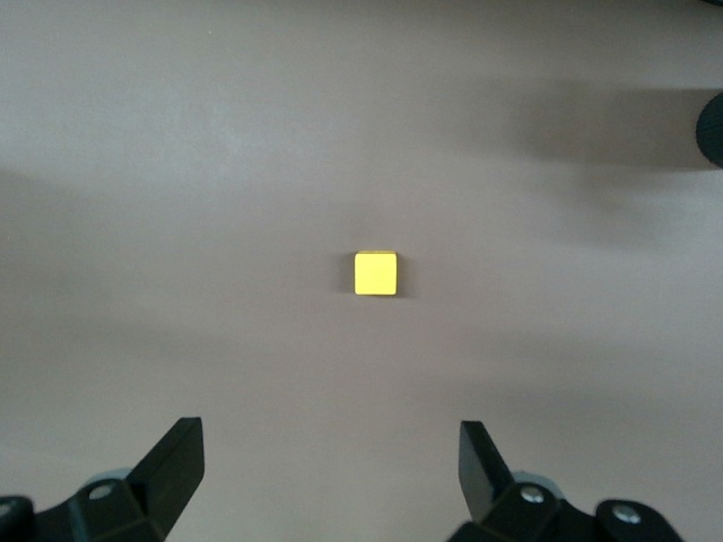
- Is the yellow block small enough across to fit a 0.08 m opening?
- yes
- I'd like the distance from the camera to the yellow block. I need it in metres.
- 0.533 m
